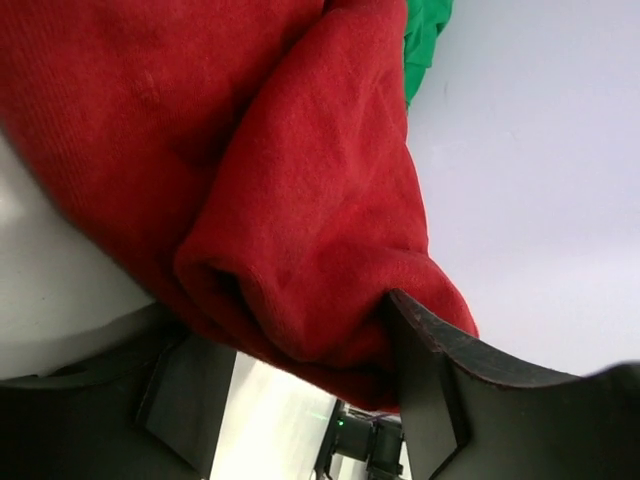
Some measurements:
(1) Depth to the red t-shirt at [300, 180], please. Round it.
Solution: I'd say 10 cm.
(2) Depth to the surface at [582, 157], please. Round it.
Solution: I'd say 64 cm.
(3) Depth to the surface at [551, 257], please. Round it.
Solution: I'd say 72 cm.
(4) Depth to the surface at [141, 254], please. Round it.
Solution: I'd say 9 cm.
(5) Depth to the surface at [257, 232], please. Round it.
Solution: I'd say 9 cm.
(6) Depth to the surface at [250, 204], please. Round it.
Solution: I'd say 9 cm.
